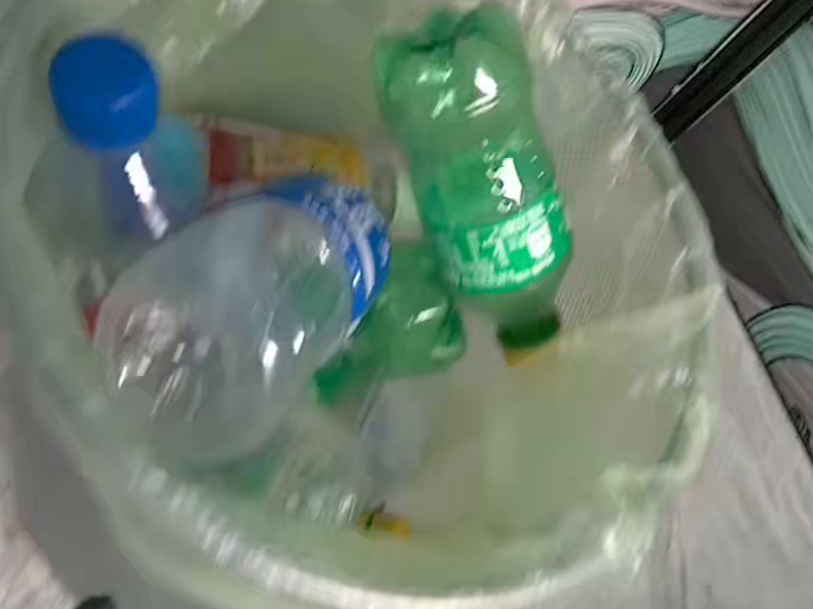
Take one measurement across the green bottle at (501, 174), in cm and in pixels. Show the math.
Real span ≈ 5.9 cm
Edge pixels: (413, 196), (552, 162)
Apparent span = √((552 - 413)² + (196 - 162)²) = 143 px
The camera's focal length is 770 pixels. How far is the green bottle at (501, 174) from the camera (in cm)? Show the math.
Distance from the camera = focal length × real span / apparent span = 770 × 5.9 / 143 = 31.8 cm
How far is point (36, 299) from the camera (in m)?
0.187
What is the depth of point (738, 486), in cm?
64.8
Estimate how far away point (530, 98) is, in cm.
32.1
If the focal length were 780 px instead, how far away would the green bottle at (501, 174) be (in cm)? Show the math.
Distance from the camera = focal length × real span / apparent span = 780 × 5.9 / 143 = 32.2 cm
